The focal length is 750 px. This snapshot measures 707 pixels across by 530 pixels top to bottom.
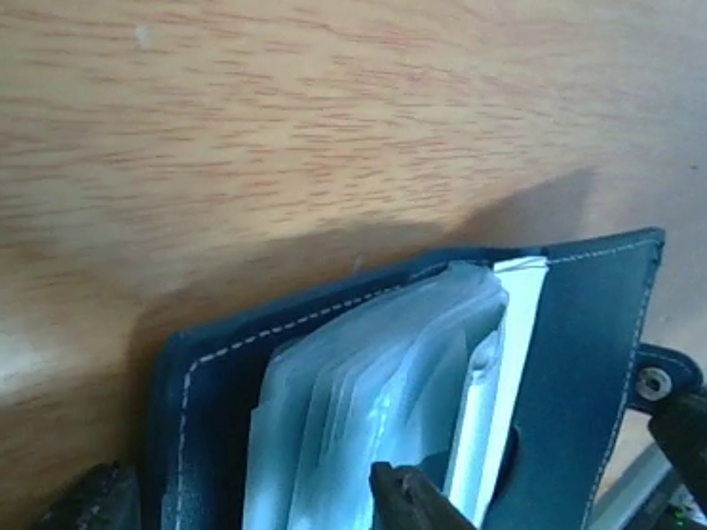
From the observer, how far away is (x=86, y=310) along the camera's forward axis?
82mm

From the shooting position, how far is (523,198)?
179 millimetres

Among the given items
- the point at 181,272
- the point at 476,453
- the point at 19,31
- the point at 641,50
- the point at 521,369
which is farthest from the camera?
the point at 641,50

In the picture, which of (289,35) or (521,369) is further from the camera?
(521,369)

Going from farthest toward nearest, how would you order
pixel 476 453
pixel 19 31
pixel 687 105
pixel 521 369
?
pixel 687 105 → pixel 521 369 → pixel 476 453 → pixel 19 31

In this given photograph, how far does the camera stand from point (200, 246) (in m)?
0.094

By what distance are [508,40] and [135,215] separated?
0.094 metres

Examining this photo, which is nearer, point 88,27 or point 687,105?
point 88,27

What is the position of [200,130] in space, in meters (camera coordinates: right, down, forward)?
(-0.019, -0.016, 0.088)

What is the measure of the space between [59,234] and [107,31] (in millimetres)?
22

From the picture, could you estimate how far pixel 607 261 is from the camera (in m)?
0.182

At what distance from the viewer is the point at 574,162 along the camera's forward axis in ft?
0.662

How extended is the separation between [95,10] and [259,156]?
3.2cm

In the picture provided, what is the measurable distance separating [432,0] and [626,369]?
0.434 feet

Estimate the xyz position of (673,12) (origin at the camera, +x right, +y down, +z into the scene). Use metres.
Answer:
(0.094, -0.075, 0.233)

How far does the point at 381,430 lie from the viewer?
0.102 meters

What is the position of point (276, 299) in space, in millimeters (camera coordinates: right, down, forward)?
(-12, 5, 110)

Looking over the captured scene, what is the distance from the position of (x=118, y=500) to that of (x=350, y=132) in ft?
0.205

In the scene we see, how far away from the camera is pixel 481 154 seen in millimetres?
154

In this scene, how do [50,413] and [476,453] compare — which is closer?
[50,413]

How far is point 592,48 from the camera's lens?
0.617 ft

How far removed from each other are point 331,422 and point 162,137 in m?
0.042

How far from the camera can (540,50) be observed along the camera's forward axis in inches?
6.42
